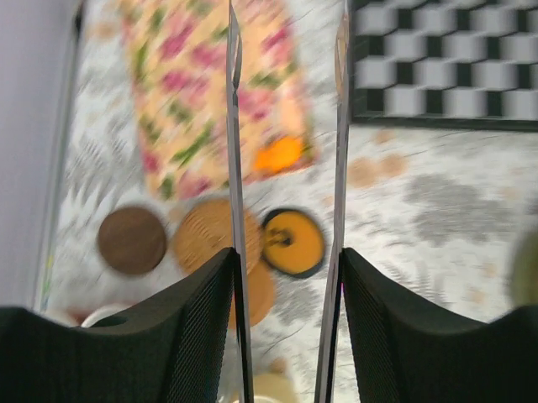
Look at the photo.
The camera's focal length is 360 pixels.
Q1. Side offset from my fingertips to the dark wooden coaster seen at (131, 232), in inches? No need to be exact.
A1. Left by 8 inches.

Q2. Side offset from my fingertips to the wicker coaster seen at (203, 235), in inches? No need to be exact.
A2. Left by 4 inches.

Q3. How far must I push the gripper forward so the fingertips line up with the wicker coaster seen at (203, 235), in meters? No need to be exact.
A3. About 0.17 meters.

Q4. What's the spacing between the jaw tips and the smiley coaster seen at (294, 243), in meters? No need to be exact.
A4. About 0.29 meters.

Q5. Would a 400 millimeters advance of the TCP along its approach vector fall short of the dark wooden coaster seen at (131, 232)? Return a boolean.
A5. False

